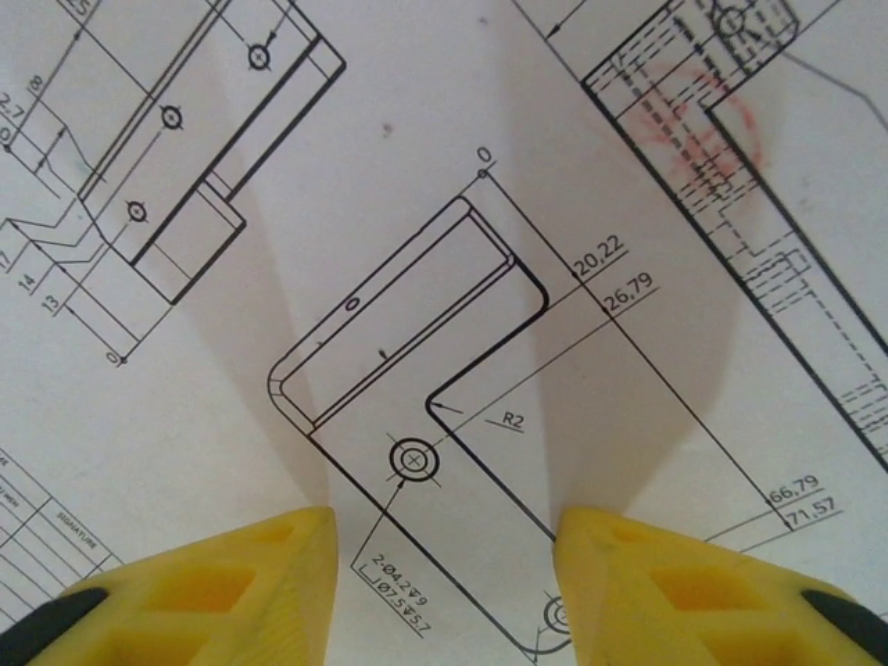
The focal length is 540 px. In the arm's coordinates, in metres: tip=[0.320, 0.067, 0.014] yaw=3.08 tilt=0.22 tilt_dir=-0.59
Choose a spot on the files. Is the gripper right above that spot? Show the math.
Files: at (418, 278)
Spot straight below the gripper: (451, 532)
Error right in the image ≈ -0.005 m
Error up in the image ≈ 0.045 m
Image right, in the arm's axes = (cos(yaw), sin(yaw)) = (cos(3.08), sin(3.08)) = (-0.998, 0.062)
Image up, in the arm's axes = (-sin(yaw), cos(yaw)) = (-0.062, -0.998)
Move = error right × image right + error up × image up = -0.005 × (-0.998, 0.062) + 0.045 × (-0.062, -0.998) = (0.002, -0.045) m
Target = tip + move = (0.320, 0.067) + (0.002, -0.045) = (0.322, 0.022) m
Distance to move = √(0.002² + (-0.045)²) = 0.045 m
Lined up (within 0.02 m)? 0.045 ≥ 0.02, so no
